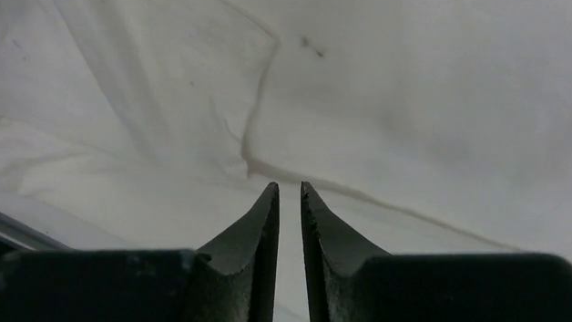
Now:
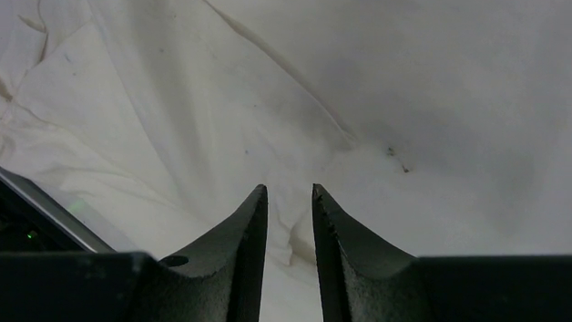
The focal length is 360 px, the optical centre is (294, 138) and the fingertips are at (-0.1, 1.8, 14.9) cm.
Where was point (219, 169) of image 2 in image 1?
[171, 108]
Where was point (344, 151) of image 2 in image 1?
[270, 53]
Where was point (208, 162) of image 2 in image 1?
[159, 105]
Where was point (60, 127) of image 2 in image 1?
[15, 120]
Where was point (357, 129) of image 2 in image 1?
[276, 29]
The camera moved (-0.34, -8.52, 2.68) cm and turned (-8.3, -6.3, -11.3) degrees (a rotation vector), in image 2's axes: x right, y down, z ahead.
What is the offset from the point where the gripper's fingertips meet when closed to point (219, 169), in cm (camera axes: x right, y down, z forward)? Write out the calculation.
Match in image 1: (171, 108)
Lens distortion: small
Corrected for the turn = (171, 108) rotated by (8.3, 6.3, 11.3) degrees = (224, 37)
Disparity in y = 37 - 169 = -132 px
Pixels from centre = 37 - 138 = -101 px
Depth = (focal length * move down - pixels from centre * move ahead) / disparity = (360 * (-8.52) - (-101) * 2.68) / (-132) = (-3067.2 - (-270.68)) / (-132) = -2796.52 / (-132) = 21.2 cm
Right of the camera = (x - centre x) * depth / focal length = (219 - 294) * 21.2 / 360 = -4.4 cm
Down from the camera = (y - centre y) * depth / focal length = (169 - 138) * 21.2 / 360 = 1.8 cm
Offset = (right, down, depth) - fingertips = (-4.4, 1.8, 21.2) - (-0.1, 1.8, 14.9) = (-4.3, 0.0, 6.3) cm
Between the fingers? no
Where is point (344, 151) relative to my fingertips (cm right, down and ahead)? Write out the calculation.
Match in image 1: (270, 53)
Lens distortion: small
Corrected for the turn = (270, 53) rotated by (8.3, 6.3, 11.3) degrees = (333, -4)
Disparity in y = -4 - 151 = -155 px
Pixels from centre = -4 - 138 = -142 px
Depth = (focal length * move down - pixels from centre * move ahead) / disparity = (360 * (-8.52) - (-142) * 2.68) / (-155) = (-3067.2 - (-380.56)) / (-155) = -2686.64 / (-155) = 17.3 cm
Right of the camera = (x - centre x) * depth / focal length = (344 - 294) * 17.3 / 360 = 2.4 cm
Down from the camera = (y - centre y) * depth / focal length = (151 - 138) * 17.3 / 360 = 0.6 cm
Offset = (right, down, depth) - fingertips = (2.4, 0.6, 17.3) - (-0.1, 1.8, 14.9) = (2.5, -1.2, 2.4) cm
Between the fingers? no
